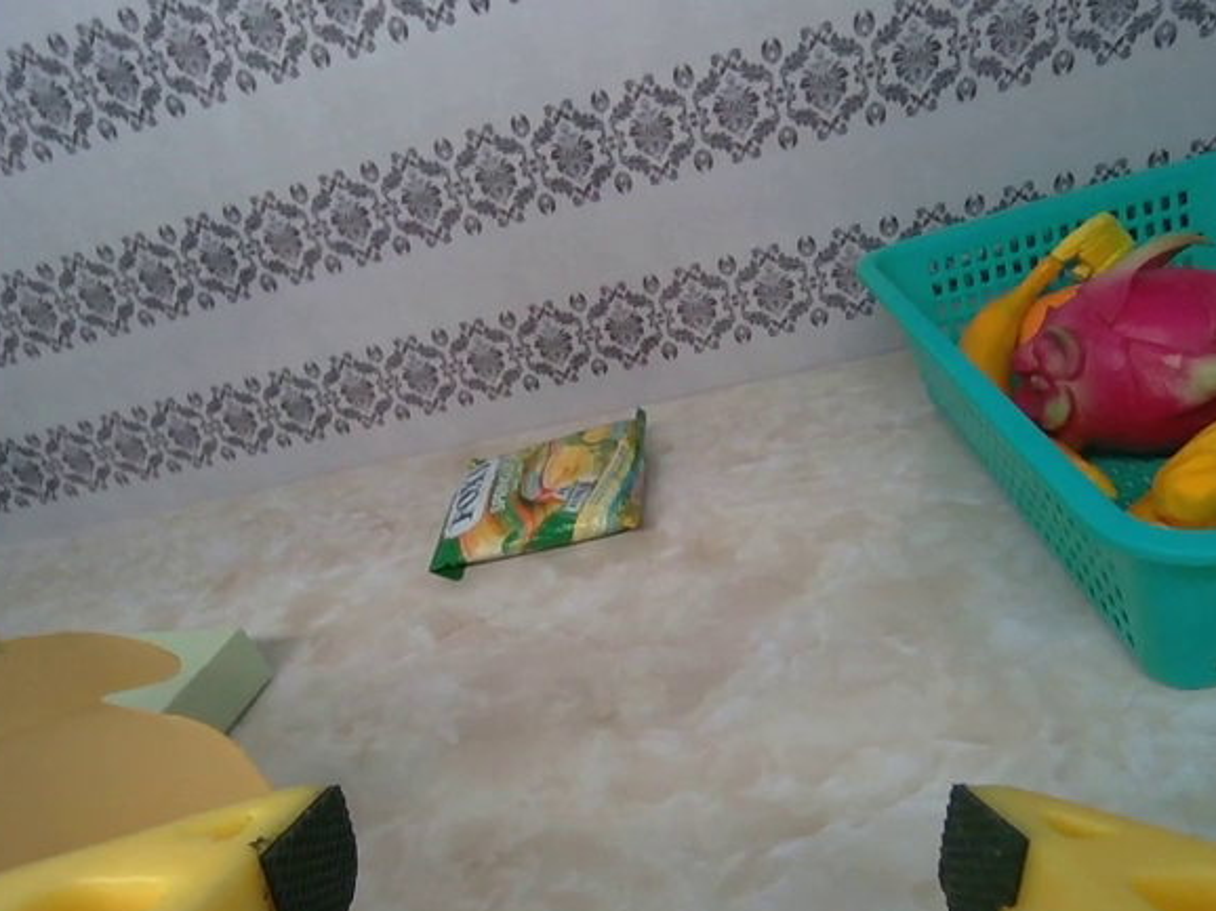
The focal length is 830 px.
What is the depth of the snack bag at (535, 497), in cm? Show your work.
True span ~ 13.9 cm
Endpoints: (447, 522), (642, 468)
Apparent span = sqrt((642 - 447)**2 + (522 - 468)**2) = 202 px
Distance = focal length * true span / apparent span = 830 * 13.9 / 202 = 57.1 cm
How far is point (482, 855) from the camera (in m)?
0.358
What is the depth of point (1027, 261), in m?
0.529
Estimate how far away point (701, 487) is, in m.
0.558
